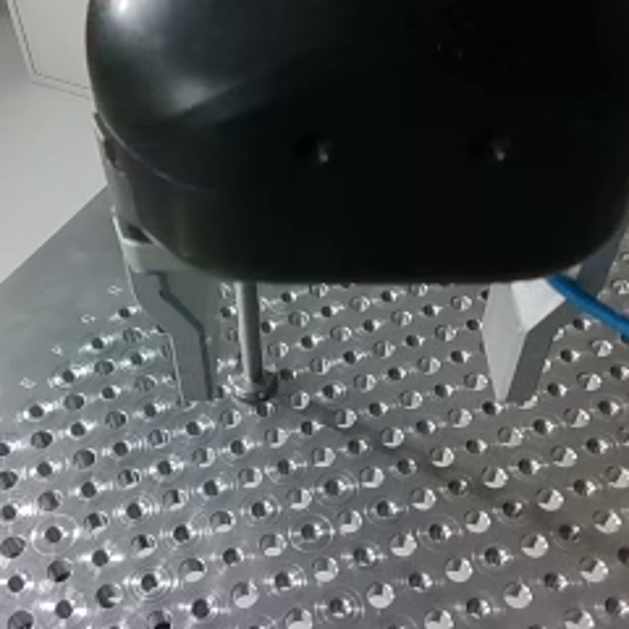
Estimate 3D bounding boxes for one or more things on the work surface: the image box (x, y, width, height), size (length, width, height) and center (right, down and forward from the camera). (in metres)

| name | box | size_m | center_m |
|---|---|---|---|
| metal post | [233, 283, 45, 118] | [0.014, 0.008, 0.058] | [-0.023, 0.012, 0.299] |

